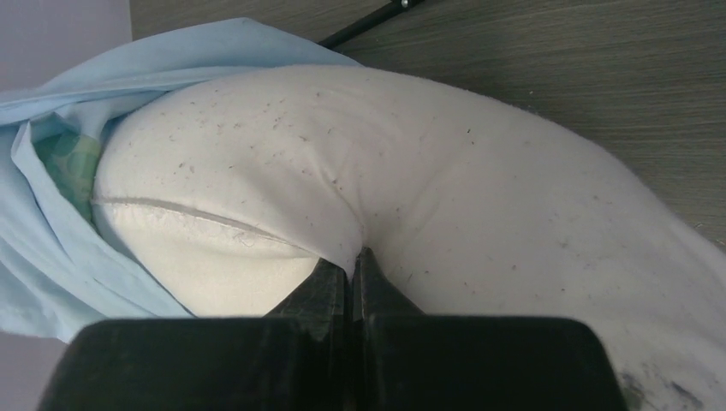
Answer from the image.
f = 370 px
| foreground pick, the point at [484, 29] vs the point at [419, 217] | The point at [419, 217] |
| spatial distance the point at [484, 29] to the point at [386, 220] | 287 mm |
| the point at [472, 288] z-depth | 127 mm |
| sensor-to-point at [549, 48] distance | 316 mm |
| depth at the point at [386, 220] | 139 mm |
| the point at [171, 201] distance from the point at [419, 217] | 102 mm |
